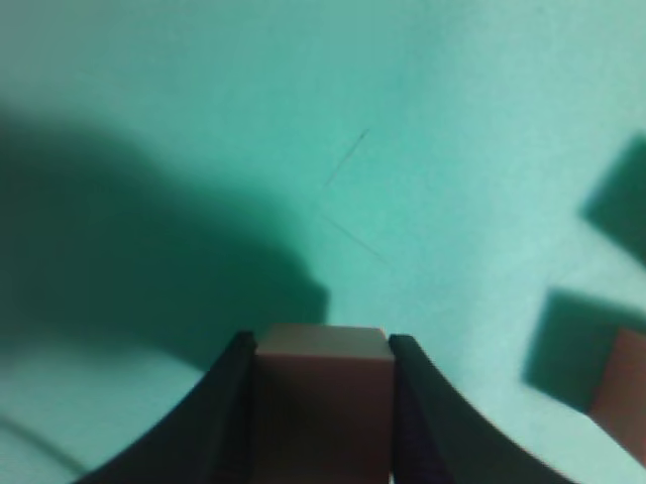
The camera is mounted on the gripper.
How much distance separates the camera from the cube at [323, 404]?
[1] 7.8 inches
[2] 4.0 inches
[2] 4.0 inches
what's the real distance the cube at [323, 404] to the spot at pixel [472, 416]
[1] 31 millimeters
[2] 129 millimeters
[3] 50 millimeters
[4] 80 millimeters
[1] 31 millimeters
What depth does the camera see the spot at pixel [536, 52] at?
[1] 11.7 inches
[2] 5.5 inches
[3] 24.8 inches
[2] 5.5 inches
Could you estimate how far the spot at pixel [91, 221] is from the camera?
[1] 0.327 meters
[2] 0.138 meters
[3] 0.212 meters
[2] 0.138 meters
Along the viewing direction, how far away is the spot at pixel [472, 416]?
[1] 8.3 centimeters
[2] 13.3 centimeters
[1] 8.3 centimeters
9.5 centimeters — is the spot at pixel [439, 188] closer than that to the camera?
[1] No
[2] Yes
[1] No
